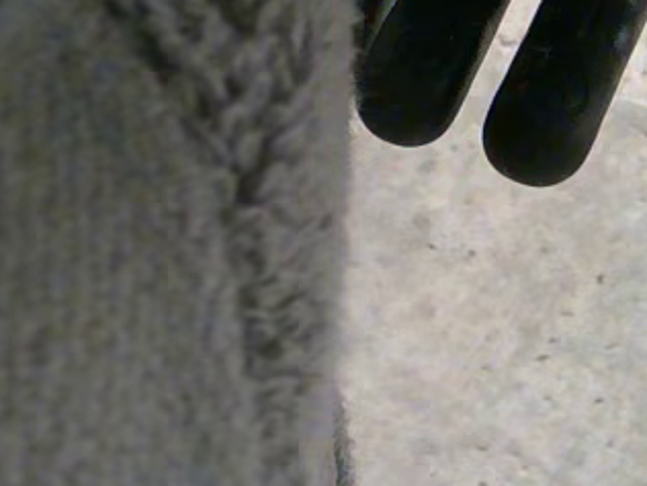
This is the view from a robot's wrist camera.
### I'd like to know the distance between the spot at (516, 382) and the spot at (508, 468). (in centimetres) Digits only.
6.5

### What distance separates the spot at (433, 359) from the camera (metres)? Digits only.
0.655

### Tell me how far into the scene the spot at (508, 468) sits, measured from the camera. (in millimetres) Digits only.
643

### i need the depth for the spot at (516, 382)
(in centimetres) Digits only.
64.5

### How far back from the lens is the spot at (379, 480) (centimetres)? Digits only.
65.8

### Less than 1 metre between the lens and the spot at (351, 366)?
Yes

